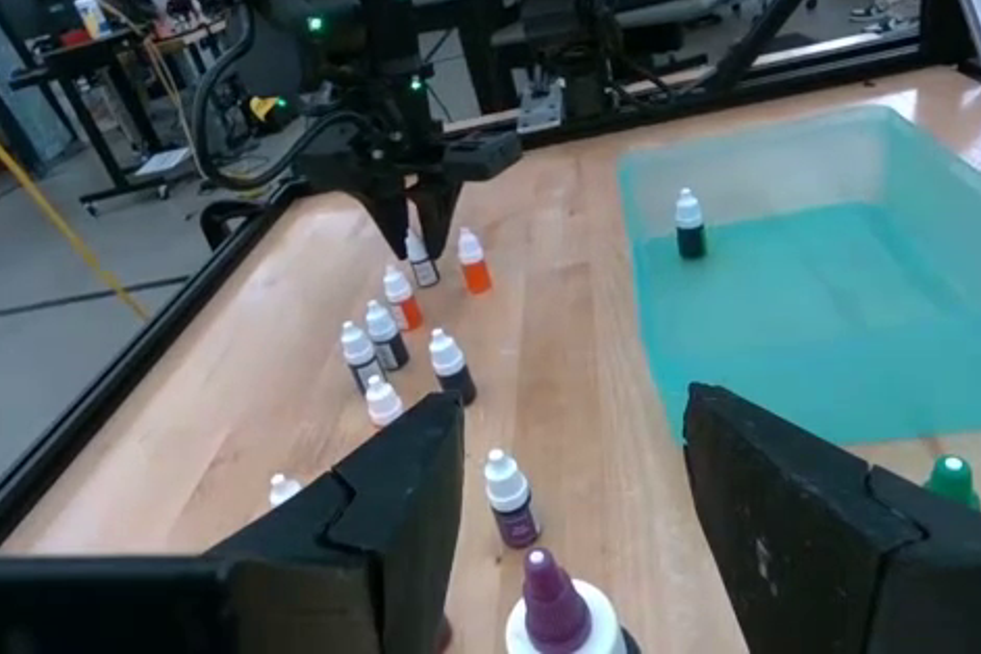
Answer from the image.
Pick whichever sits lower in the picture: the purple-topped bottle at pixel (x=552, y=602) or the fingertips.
The purple-topped bottle at pixel (x=552, y=602) is lower in the picture.
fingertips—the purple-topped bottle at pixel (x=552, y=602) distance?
The fingertips are 6.1 cm from the purple-topped bottle at pixel (x=552, y=602).
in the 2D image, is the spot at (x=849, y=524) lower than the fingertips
Yes.
